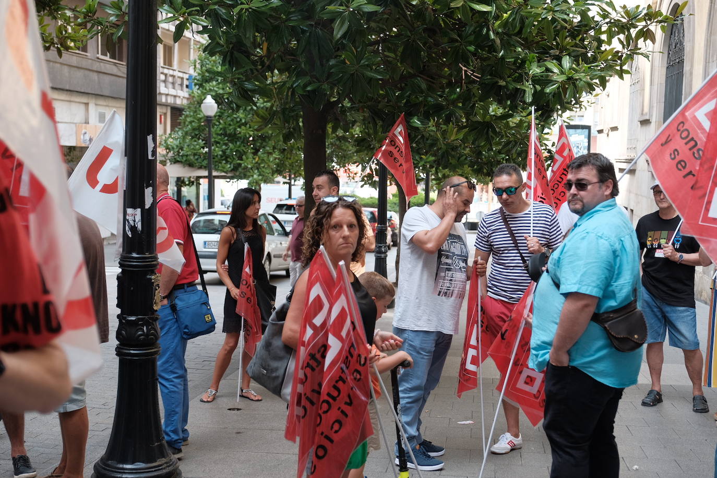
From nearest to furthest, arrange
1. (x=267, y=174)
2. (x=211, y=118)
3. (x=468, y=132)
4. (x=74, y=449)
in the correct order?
(x=74, y=449) < (x=468, y=132) < (x=211, y=118) < (x=267, y=174)

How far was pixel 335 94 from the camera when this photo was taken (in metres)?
7.96

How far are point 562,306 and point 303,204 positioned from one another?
17.2ft

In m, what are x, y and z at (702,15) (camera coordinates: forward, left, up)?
(14.23, -6.29, 4.08)

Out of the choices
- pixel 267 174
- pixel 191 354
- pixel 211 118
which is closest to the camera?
pixel 191 354

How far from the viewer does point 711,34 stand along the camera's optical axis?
44.6 ft

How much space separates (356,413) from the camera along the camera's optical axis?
3.39 meters

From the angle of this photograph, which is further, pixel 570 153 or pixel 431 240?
pixel 570 153

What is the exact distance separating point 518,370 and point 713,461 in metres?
1.51

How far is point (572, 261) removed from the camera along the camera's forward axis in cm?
359

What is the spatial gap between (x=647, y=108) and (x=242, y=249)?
15872 millimetres

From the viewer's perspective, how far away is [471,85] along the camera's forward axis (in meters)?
7.68

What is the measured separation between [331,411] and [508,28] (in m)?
4.68

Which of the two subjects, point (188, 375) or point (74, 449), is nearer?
point (74, 449)

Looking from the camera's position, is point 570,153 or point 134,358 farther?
point 570,153

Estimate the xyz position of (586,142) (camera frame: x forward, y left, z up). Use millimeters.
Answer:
(18625, -5458, 2302)

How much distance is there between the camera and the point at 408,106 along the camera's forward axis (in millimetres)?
7953

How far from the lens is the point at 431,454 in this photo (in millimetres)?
5316

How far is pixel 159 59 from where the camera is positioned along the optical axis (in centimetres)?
3347

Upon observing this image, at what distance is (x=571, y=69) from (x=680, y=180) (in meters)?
3.78

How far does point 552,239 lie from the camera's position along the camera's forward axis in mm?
5543

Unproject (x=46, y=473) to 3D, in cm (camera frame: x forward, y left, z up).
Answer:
(488, 195, -147)

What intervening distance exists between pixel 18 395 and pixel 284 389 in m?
2.25
